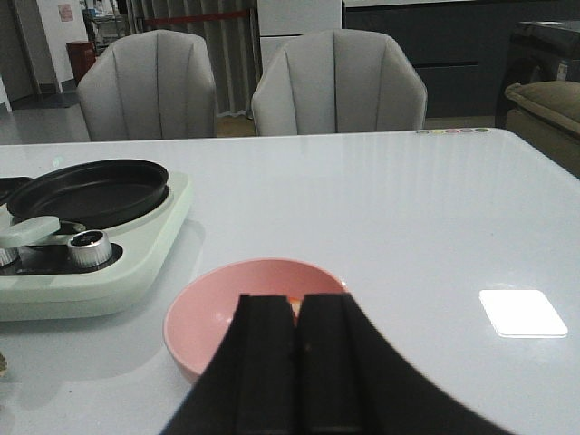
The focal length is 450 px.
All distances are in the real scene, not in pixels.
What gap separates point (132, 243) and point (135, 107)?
4.413 feet

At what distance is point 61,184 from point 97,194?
0.154 feet

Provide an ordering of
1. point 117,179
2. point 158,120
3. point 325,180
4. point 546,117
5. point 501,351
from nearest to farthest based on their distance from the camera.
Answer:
1. point 501,351
2. point 117,179
3. point 325,180
4. point 546,117
5. point 158,120

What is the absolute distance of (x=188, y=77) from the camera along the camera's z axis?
155.7 cm

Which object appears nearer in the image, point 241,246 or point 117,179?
point 241,246

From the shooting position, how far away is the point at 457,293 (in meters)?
0.423

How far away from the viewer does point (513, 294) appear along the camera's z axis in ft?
1.368

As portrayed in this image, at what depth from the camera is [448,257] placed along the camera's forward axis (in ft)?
1.570

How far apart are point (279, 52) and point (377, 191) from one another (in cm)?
79.4

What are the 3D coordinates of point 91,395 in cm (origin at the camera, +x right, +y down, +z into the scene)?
(-14.5, 14.0, 33.5)

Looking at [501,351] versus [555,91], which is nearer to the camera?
[501,351]

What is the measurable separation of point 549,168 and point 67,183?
2.247 ft

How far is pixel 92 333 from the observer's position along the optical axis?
396mm

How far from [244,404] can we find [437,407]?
1.20 inches

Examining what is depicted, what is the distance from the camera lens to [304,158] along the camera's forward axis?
0.791 metres

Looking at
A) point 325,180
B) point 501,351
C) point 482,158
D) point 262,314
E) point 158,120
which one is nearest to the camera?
point 262,314

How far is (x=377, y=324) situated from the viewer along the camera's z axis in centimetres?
38.8

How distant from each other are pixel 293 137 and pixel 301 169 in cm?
19.1

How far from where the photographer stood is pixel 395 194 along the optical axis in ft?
2.070

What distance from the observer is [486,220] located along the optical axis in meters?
0.547

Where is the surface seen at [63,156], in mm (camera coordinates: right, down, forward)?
(-431, -98, 868)

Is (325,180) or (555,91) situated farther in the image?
(555,91)

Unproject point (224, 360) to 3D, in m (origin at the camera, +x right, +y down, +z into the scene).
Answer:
(-0.012, 0.029, 0.086)
